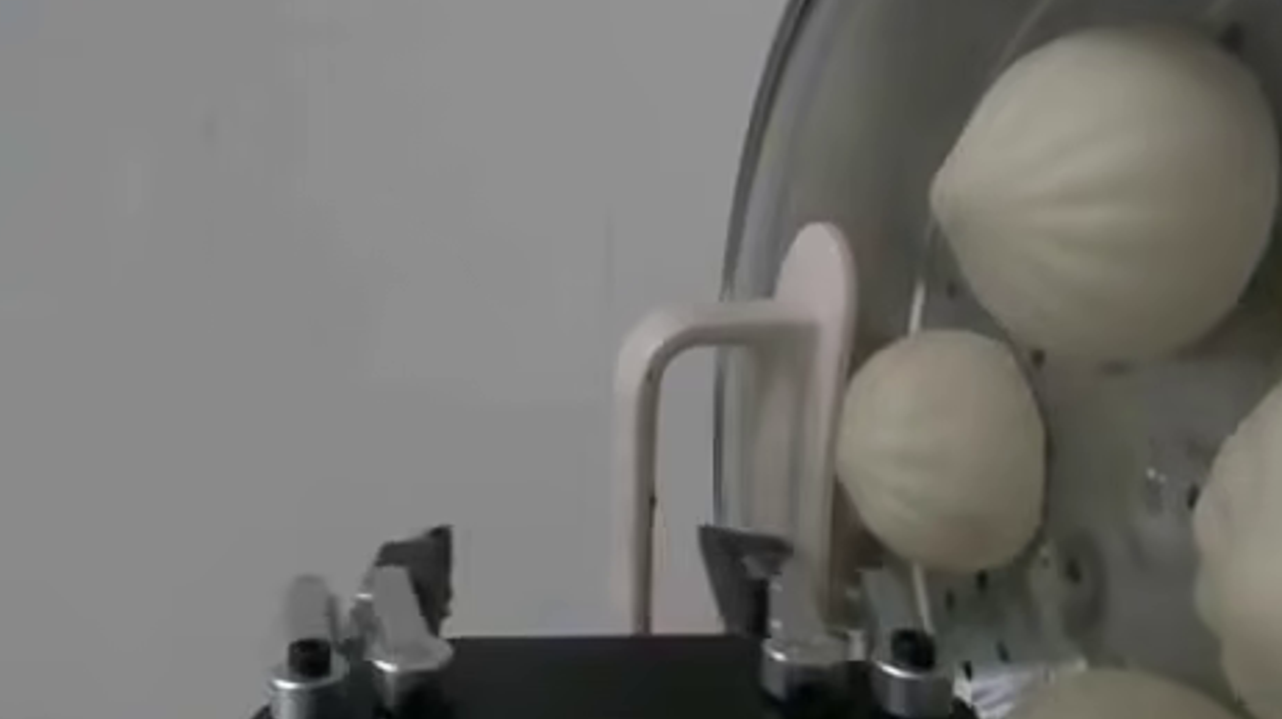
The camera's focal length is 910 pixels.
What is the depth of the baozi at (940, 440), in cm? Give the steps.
Real size ≈ 7.2 cm
Edge pixels: (940, 331), (940, 570)
Size in the image = 570 - 331 = 239 px
Distance from the camera = focal length · real size / size in the image = 910 · 7.2 / 239 = 27.4 cm
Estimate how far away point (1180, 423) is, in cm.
21.7
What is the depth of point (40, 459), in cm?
52.5
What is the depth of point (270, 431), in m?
0.520
